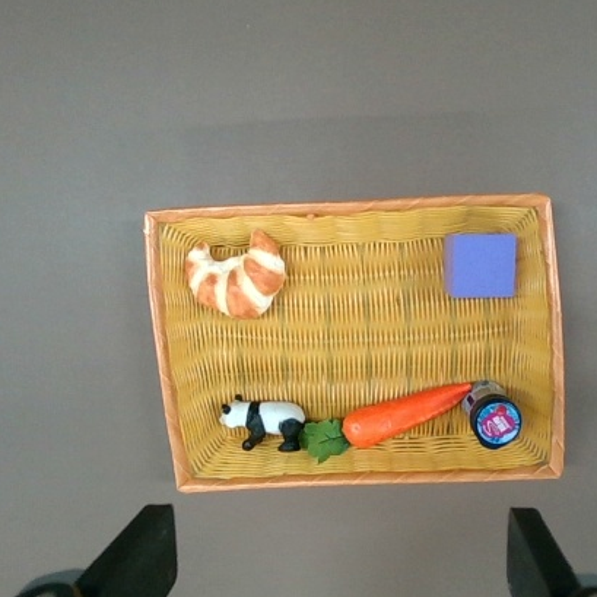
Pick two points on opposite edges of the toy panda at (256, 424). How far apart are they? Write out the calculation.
Actual size: about 8.9 cm
Opposite edges: (219, 420), (302, 430)
Apparent size = sqrt((302 - 219)^2 + (430 - 420)^2) = 84 px
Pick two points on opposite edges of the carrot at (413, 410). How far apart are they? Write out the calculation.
Actual size: about 13.3 cm
Opposite edges: (345, 434), (466, 393)
Apparent size = sqrt((466 - 345)^2 + (434 - 393)^2) = 128 px
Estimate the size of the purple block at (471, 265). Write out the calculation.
Actual size: about 6.7 cm
Opposite edges: (444, 265), (514, 265)
Apparent size = 514 - 444 = 70 px
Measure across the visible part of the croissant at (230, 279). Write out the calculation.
Actual size: about 9.6 cm
Opposite edges: (192, 289), (284, 266)
Apparent size = sqrt((284 - 192)^2 + (289 - 266)^2) = 95 px
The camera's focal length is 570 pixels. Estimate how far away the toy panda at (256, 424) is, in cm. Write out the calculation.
Distance = focal length * actual size / apparent size = 570 * 8.9 / 84 = 60.4 cm
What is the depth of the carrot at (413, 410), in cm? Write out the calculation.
Distance = focal length * actual size / apparent size = 570 * 13.3 / 128 = 59.2 cm
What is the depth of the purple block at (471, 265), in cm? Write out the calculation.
Distance = focal length * actual size / apparent size = 570 * 6.7 / 70 = 54.6 cm
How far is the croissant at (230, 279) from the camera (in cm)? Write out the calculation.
Distance = focal length * actual size / apparent size = 570 * 9.6 / 95 = 57.6 cm
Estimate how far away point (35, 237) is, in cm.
60.7
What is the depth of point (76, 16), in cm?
58.2
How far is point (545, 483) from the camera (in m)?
0.634
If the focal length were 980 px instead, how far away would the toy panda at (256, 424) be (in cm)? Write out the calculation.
Distance = focal length * actual size / apparent size = 980 * 8.9 / 84 = 103.8 cm
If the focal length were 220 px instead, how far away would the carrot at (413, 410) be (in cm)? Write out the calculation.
Distance = focal length * actual size / apparent size = 220 * 13.3 / 128 = 22.9 cm
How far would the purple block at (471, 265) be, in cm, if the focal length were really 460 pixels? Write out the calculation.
Distance = focal length * actual size / apparent size = 460 * 6.7 / 70 = 44.0 cm
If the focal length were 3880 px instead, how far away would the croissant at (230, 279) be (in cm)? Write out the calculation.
Distance = focal length * actual size / apparent size = 3880 * 9.6 / 95 = 392.1 cm
